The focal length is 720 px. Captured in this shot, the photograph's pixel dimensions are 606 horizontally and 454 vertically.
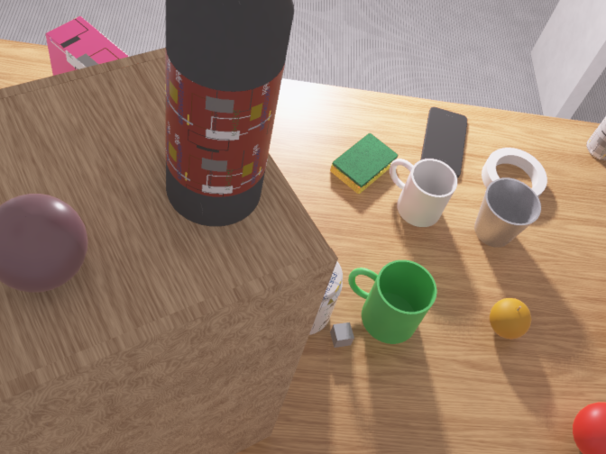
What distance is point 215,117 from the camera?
18.05 inches

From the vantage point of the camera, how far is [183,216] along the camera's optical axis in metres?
0.563

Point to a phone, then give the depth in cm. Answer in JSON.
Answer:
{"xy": [445, 138], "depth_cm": 125.7}

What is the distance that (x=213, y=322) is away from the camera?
1.766ft

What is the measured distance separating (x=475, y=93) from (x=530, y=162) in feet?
4.794

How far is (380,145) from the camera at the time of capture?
1.203 meters

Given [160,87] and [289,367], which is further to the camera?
[289,367]

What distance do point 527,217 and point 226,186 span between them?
2.401 feet

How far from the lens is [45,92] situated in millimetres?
610

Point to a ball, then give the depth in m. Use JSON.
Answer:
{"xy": [34, 242], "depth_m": 0.462}

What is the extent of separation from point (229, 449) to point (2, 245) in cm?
50.2

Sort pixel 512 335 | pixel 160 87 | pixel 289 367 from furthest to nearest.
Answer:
pixel 512 335, pixel 289 367, pixel 160 87

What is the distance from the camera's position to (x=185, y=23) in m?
0.409

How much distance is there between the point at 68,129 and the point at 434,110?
829 millimetres

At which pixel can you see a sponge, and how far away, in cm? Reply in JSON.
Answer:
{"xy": [363, 162], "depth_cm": 117.7}

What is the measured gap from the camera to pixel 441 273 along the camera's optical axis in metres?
1.110

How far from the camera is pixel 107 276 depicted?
20.67 inches

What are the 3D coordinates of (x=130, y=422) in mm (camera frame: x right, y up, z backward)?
(-147, -168, -622)

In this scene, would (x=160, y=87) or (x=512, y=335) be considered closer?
(x=160, y=87)

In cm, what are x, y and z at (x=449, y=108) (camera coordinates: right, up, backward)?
(26.7, 21.6, -131.1)
